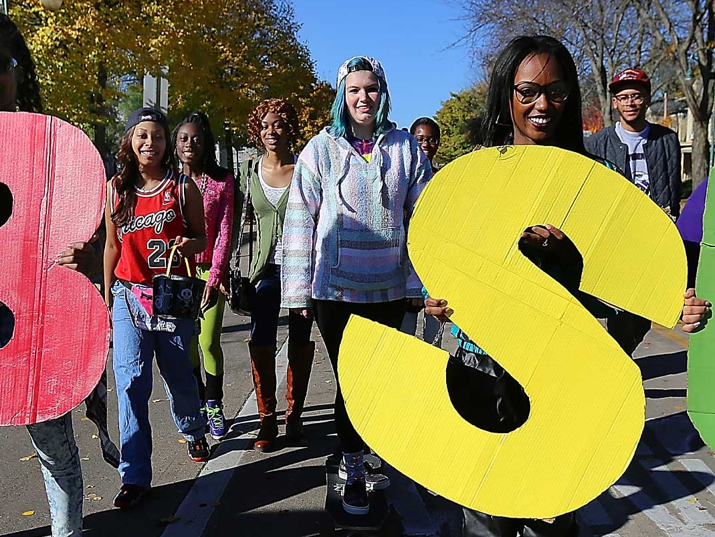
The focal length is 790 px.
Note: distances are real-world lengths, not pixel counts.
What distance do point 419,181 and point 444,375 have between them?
1470 millimetres

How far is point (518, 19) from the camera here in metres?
25.2

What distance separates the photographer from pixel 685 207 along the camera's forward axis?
238 centimetres

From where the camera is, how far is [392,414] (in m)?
2.12

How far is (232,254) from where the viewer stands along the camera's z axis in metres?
5.22

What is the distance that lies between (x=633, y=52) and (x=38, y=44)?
1996 centimetres

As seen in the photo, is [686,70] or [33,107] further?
[686,70]

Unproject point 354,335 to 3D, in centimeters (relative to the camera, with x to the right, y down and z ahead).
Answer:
(-1, 18, 214)

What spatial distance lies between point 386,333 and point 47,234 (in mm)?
1044

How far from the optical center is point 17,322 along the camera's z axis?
2.36 metres

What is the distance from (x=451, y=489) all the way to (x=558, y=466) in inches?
11.2

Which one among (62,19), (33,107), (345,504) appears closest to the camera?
(33,107)

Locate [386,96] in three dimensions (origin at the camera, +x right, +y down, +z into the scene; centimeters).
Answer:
(13, -74, 341)

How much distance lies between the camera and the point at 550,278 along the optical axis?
6.74 feet

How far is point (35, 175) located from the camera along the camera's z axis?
7.74ft

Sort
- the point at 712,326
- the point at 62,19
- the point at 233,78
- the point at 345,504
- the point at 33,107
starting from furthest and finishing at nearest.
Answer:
the point at 233,78, the point at 62,19, the point at 345,504, the point at 33,107, the point at 712,326

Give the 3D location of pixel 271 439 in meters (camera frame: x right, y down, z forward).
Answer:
(-0.51, 1.03, 4.76)

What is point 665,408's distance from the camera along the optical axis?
17.5ft

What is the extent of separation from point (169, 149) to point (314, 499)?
1.95 meters

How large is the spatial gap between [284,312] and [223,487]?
5538 millimetres

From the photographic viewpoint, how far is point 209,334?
5028mm

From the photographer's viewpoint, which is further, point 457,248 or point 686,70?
point 686,70

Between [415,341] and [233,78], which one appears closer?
[415,341]
